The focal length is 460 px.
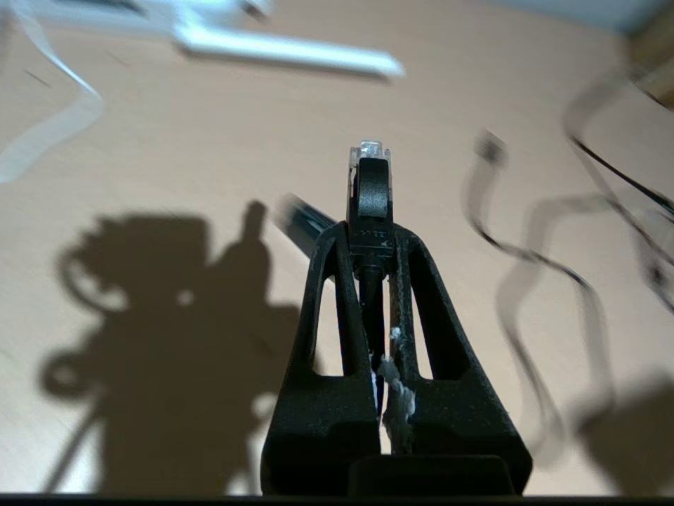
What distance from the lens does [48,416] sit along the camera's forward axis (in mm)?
232

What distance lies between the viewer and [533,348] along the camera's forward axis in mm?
347

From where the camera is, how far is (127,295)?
0.267 metres

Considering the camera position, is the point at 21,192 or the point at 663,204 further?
the point at 663,204

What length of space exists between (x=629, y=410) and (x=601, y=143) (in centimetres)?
27.5

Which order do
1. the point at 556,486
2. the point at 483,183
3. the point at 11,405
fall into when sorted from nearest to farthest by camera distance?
the point at 11,405 < the point at 556,486 < the point at 483,183

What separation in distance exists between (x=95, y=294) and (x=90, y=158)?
0.298 ft

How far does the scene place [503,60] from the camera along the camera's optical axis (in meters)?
0.479

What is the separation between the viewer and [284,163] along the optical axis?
336mm

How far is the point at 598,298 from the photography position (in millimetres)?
391

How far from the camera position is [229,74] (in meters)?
0.350

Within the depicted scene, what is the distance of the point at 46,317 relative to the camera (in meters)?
0.249

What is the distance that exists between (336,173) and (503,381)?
19.5 cm

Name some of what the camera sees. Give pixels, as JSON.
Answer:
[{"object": "ethernet cable", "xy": [370, 185]}]

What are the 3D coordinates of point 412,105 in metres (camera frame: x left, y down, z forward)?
(-0.067, -0.130, 0.406)

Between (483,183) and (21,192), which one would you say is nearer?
(21,192)

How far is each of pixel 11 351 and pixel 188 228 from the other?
11.8 cm

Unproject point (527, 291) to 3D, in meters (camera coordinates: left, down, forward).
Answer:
(-0.153, 0.031, 0.367)
